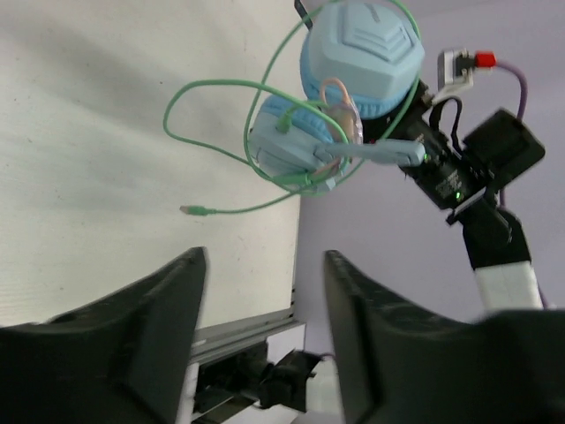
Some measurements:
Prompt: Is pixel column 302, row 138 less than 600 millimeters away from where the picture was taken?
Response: yep

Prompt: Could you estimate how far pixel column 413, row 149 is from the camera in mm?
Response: approx. 227 millimeters

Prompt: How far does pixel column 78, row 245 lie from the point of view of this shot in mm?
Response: approx. 342 millimeters

